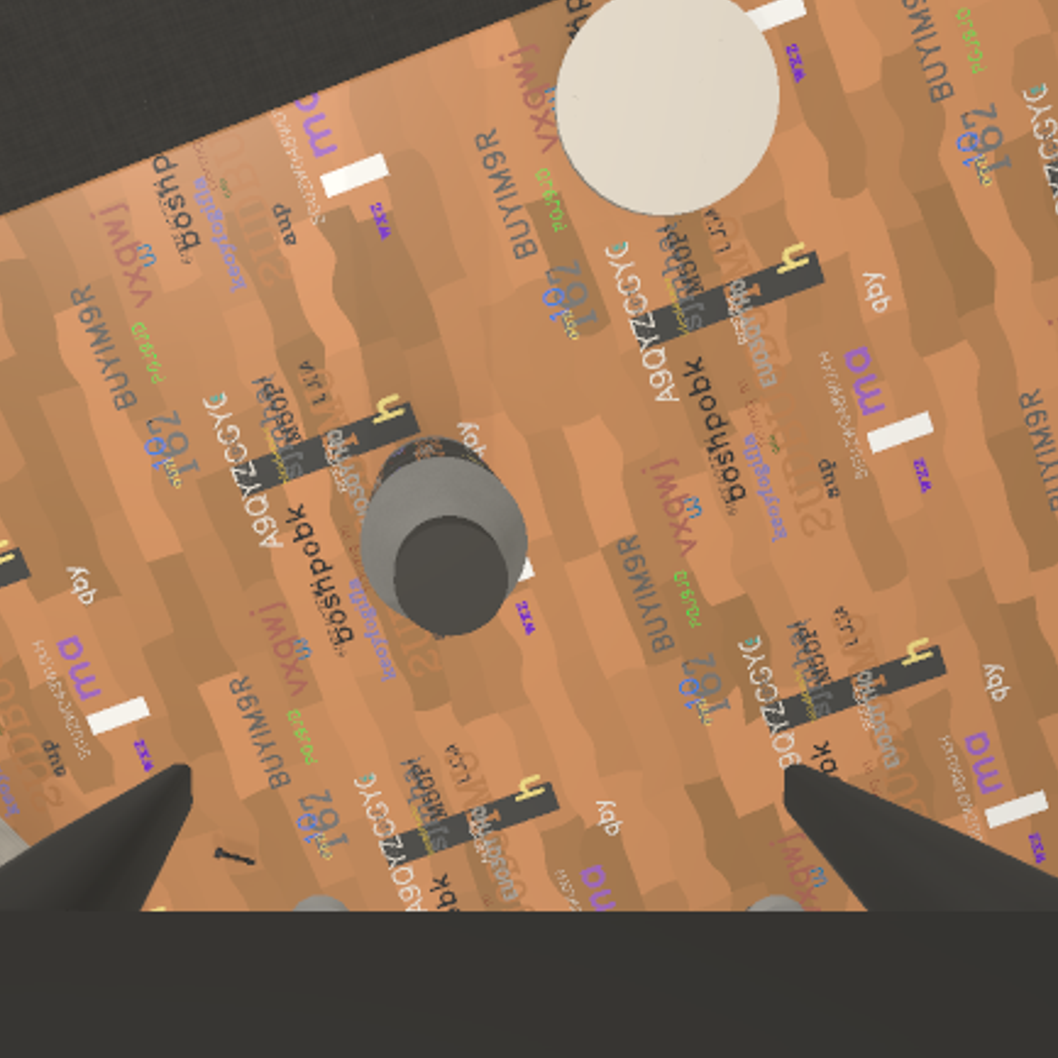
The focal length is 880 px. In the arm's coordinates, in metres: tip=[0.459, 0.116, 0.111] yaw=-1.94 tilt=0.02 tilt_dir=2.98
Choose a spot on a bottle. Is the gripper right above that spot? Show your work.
Bottle: at (443, 550)
Where the gripper would land: (449, 587)
Offset right in the image ≈ -0.001 m
Offset up in the image ≈ 0.009 m
Image right, in the arm's axes = (cos(yaw), sin(yaw)) = (cos(-1.94), sin(-1.94)) = (-0.361, -0.933)
Image up, in the arm's axes = (-sin(yaw), cos(yaw)) = (0.933, -0.361)
Move = offset right * image right + offset up * image up = -0.001 * (-0.361, -0.933) + 0.009 * (0.933, -0.361) = (0.009, -0.002) m
New position = tip + move = (0.459, 0.116) + (0.009, -0.002) = (0.468, 0.114) m
Length of the move = sqrt(0.009^2 + (-0.002)^2) = 0.009 m
Lined up (within 0.02 m)? 0.009 < 0.02, so yes
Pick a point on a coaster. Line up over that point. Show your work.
Coaster: at (665, 98)
Where the gripper would land: (449, 587)
Offset right in the image ≈ 0.095 m
Offset up in the image ≈ 0.168 m
Image right, in the arm's axes = (cos(yaw), sin(yaw)) = (cos(-1.94), sin(-1.94)) = (-0.361, -0.933)
Image up, in the arm's axes = (-sin(yaw), cos(yaw)) = (0.933, -0.361)
Move = offset right * image right + offset up * image up = 0.095 * (-0.361, -0.933) + 0.168 * (0.933, -0.361) = (0.122, -0.149) m
New position = tip + move = (0.459, 0.116) + (0.122, -0.149) = (0.581, -0.033) m
Length of the move = sqrt(0.122^2 + (-0.149)^2) = 0.193 m
Lined up before the move (within 0.02 m)? 0.193 >= 0.02, so no
